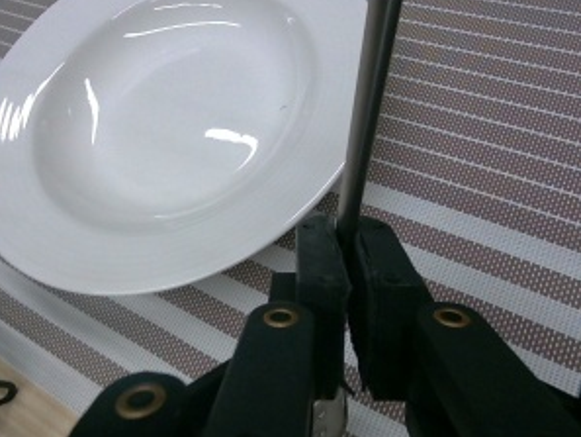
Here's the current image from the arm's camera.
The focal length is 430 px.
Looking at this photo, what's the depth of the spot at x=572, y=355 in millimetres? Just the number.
153
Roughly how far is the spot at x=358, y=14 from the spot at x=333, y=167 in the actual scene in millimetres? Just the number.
81
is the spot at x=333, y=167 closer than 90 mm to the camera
no
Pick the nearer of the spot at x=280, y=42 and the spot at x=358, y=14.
spot at x=358, y=14
